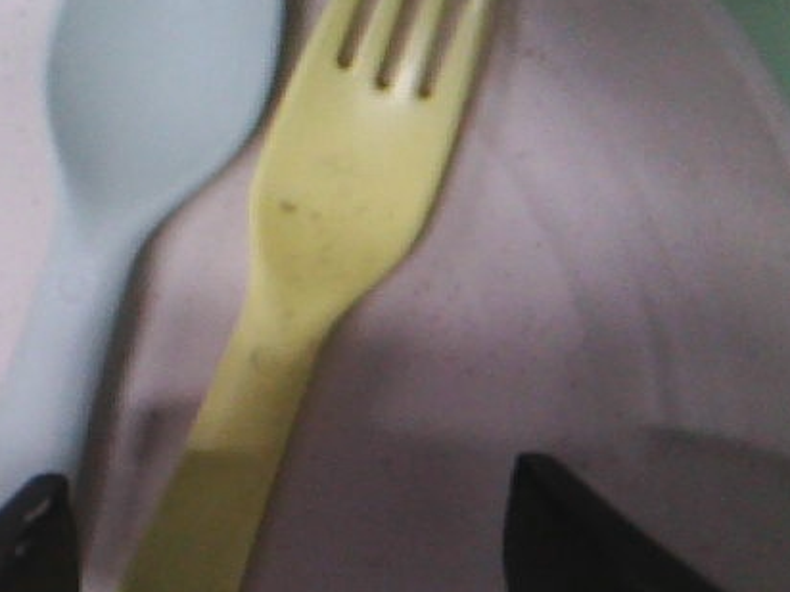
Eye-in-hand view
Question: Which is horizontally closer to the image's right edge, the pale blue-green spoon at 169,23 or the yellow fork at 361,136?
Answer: the yellow fork

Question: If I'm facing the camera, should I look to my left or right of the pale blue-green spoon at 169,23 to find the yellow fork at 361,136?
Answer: left

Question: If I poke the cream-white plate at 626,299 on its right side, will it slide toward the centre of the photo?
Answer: yes

